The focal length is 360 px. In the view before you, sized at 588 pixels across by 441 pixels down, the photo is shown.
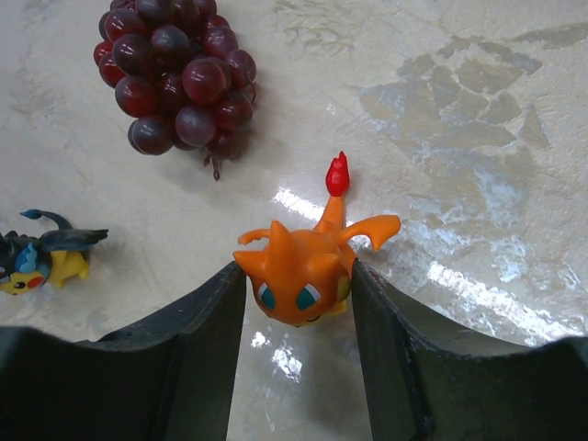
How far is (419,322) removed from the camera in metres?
0.083

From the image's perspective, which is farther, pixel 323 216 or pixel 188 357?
pixel 323 216

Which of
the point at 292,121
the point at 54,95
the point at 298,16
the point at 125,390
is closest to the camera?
the point at 125,390

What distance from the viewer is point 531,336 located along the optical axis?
0.151m

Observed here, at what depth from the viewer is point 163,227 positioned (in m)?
0.227

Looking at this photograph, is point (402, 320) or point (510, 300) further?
point (510, 300)

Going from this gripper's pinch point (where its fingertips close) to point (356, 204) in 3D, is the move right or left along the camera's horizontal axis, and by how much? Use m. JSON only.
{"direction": "right", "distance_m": 0.031}

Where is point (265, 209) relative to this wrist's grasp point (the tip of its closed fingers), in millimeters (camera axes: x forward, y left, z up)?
(58, 19, 28)

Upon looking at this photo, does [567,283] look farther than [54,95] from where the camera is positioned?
No

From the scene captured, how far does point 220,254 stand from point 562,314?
0.168 meters

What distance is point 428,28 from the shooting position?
20.5 centimetres

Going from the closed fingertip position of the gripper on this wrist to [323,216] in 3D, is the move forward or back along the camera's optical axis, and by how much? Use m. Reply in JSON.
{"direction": "forward", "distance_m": 0.034}

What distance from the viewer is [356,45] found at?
0.715 feet

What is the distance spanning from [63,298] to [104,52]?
15.7 cm

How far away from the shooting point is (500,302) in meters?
0.158

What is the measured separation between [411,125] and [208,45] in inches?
4.84

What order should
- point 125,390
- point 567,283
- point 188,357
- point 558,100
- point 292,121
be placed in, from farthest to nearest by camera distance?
point 292,121
point 558,100
point 567,283
point 188,357
point 125,390

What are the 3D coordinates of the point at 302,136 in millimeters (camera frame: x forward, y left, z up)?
(212, -1, 53)

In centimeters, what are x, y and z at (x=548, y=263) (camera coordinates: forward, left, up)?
(15.6, -10.8, -1.6)

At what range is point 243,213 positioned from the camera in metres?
0.211

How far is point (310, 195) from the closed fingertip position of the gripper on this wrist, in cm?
6.2

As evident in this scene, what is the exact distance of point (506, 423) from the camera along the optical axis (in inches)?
1.71

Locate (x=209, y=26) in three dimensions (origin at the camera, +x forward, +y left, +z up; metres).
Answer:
(0.212, 0.055, 0.118)

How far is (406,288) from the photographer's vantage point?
172 millimetres

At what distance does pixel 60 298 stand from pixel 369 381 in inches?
8.75

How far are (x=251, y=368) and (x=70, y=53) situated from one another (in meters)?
0.307
